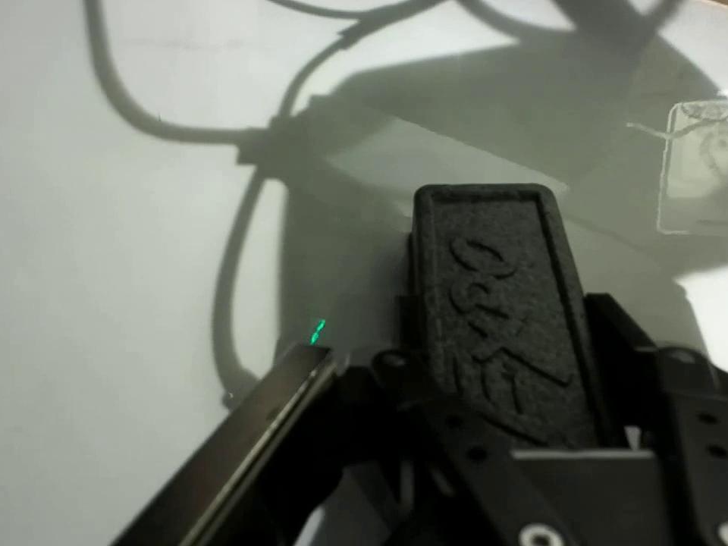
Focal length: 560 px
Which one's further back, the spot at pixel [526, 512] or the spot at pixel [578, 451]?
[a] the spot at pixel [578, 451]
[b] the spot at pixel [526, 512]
a
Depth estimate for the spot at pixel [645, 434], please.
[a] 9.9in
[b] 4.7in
b
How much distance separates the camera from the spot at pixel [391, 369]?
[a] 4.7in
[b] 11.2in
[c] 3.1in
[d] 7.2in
a
